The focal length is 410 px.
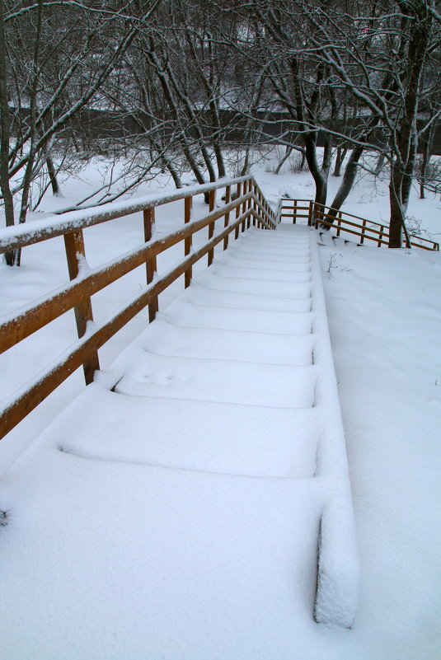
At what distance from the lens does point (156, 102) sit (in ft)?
43.3

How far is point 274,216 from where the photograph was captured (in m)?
14.4

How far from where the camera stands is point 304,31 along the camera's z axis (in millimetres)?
8453

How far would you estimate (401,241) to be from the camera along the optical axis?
1041 centimetres

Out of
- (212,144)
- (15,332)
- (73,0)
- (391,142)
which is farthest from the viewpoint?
(212,144)

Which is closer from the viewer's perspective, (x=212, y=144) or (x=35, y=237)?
(x=35, y=237)

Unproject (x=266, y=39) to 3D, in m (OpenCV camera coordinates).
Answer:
(1.02, -6.40, 8.95)

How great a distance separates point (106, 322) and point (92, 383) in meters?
0.35

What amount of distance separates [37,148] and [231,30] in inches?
316

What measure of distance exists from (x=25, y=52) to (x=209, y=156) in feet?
22.3

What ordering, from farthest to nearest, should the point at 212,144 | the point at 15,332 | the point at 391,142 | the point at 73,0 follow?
the point at 212,144, the point at 391,142, the point at 73,0, the point at 15,332

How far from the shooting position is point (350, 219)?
78.1ft

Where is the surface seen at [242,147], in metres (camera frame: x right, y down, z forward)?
(0.77, -6.34, 14.05)

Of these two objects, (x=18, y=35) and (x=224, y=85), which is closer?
(x=18, y=35)

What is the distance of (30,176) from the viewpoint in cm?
562

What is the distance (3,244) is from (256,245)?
5.67 meters

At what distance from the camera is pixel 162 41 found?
7.84 metres

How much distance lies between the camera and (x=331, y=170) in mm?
34594

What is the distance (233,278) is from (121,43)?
12.9 feet

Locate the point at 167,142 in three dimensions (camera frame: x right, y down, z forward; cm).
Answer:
(-129, -459, 991)

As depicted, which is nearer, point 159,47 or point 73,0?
point 73,0

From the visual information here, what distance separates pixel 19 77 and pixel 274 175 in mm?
25778

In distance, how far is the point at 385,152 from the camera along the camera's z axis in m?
9.30
